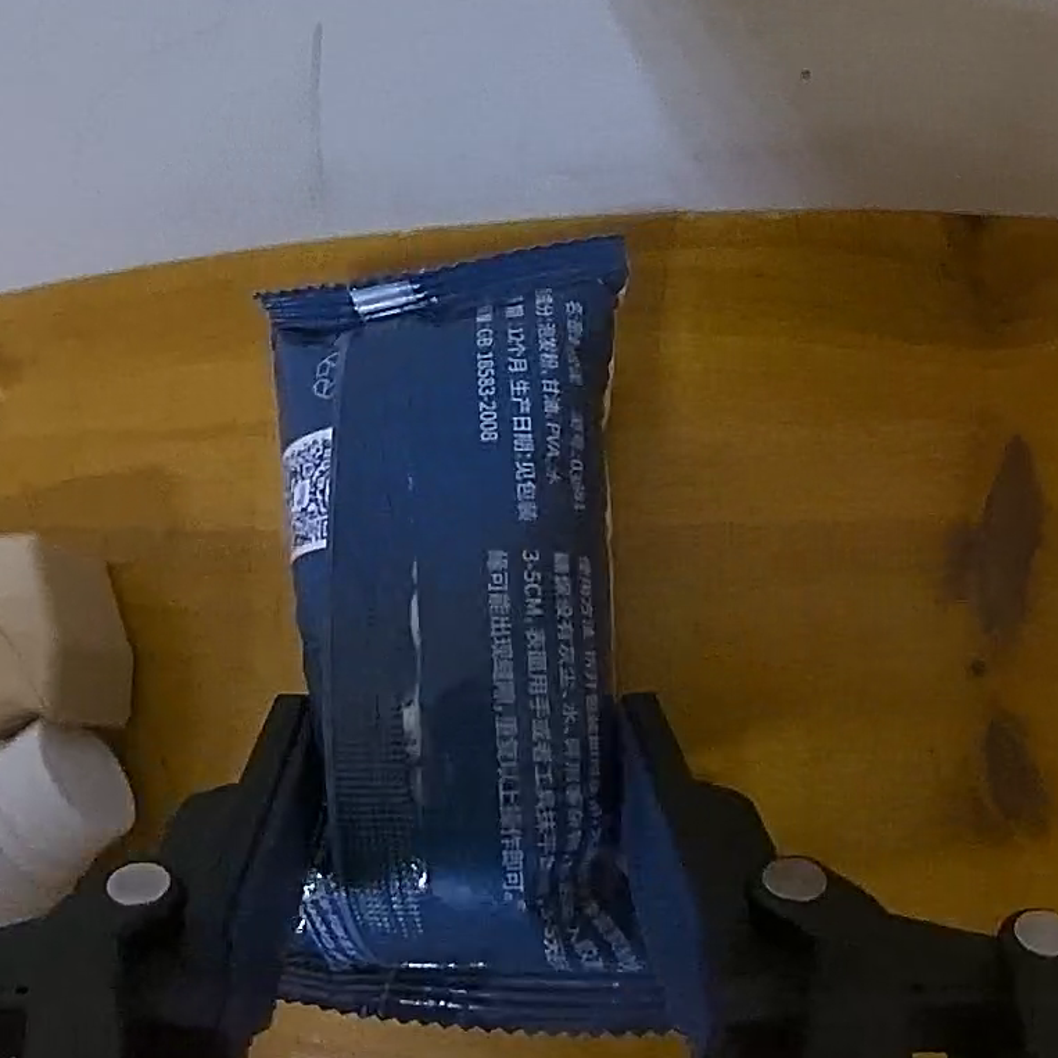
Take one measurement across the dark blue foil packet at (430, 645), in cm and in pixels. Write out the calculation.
Physical span ~ 4.0 cm
Edge pixels: (302, 652), (610, 636)
Span in the image = sqrt((610 - 302)**2 + (652 - 636)**2) = 308 px
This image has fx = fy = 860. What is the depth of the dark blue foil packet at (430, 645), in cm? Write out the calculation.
Depth = focal length * physical span / span in the image = 860 * 4.0 / 308 = 11.2 cm
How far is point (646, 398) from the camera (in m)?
0.136
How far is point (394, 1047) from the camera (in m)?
0.116
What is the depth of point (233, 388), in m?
0.157
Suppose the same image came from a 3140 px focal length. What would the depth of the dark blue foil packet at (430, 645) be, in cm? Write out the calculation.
Depth = focal length * physical span / span in the image = 3140 * 4.0 / 308 = 40.8 cm
